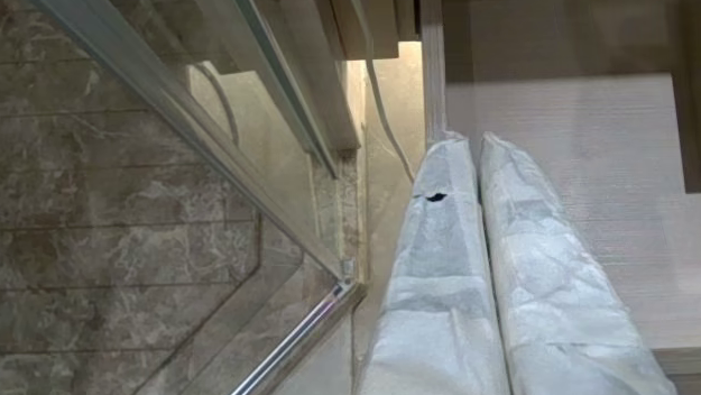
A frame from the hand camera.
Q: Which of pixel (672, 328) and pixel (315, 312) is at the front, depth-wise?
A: Pixel (672, 328)
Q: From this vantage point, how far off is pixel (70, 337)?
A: 88.9 cm
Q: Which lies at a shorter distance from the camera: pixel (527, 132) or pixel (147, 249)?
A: Pixel (527, 132)
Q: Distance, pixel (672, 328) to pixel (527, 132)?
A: 22.3 cm
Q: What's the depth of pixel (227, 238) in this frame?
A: 90.7 cm
